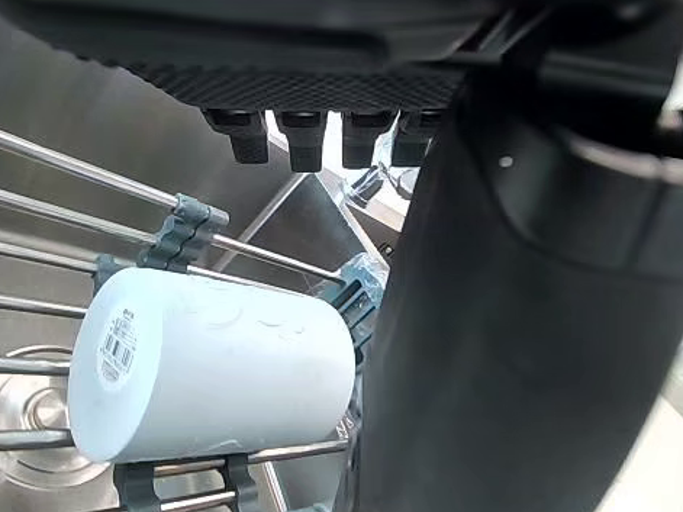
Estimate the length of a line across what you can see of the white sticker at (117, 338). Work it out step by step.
Actual size ≈ 3.1 cm
Edges: (117, 309), (117, 387)
Apparent size = 387 − 309 = 78 px
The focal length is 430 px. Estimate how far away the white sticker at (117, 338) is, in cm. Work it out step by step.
Distance from the camera = focal length × actual size / apparent size = 430 × 3.1 / 78 = 17.1 cm
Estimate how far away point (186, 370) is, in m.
0.163
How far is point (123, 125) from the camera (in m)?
0.361
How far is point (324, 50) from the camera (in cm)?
5.3
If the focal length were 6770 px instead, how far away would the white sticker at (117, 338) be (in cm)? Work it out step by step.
Distance from the camera = focal length × actual size / apparent size = 6770 × 3.1 / 78 = 269.1 cm
